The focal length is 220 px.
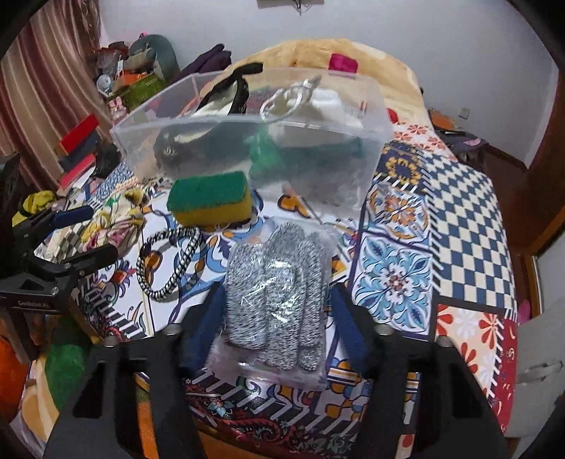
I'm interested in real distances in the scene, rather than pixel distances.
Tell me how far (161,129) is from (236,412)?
211 millimetres

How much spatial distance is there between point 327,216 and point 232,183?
7.8 cm

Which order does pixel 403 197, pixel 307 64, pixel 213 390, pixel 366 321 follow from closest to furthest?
pixel 366 321
pixel 213 390
pixel 403 197
pixel 307 64

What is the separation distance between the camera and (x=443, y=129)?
0.86 m

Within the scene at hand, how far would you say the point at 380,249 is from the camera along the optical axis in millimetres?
149

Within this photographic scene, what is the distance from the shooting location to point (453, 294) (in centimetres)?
12.3

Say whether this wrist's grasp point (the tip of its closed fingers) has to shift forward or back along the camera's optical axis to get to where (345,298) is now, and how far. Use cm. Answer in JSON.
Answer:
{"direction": "back", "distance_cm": 3.2}

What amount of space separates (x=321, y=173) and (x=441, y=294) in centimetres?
13.0

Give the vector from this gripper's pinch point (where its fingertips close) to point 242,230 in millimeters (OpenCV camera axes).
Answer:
(-27, -39, 40)

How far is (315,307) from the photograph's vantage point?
0.367 ft

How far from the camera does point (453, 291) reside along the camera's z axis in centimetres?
12.4

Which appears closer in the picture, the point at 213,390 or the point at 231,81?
the point at 213,390

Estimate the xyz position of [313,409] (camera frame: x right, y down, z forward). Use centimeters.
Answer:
(2.1, 9.8, 9.2)

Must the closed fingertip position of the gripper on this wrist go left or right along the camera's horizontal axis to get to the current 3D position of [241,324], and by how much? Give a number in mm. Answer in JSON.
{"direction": "left", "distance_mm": 19}

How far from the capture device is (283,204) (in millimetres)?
180

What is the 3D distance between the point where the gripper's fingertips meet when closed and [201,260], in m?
0.07

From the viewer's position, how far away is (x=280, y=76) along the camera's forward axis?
0.746 feet

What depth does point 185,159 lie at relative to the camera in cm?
18.1

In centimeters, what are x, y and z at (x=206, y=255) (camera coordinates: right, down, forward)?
(-5.2, 1.6, 15.9)

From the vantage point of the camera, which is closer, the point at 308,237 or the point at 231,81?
the point at 308,237

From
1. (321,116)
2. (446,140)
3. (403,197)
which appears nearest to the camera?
(321,116)

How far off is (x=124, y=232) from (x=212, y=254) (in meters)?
0.09

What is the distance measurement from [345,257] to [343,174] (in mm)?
58

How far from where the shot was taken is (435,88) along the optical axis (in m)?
0.91

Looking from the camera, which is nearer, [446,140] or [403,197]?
[403,197]

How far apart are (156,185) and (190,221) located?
0.311 ft

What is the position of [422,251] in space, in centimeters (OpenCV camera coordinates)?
(11.7, 1.4, 14.6)
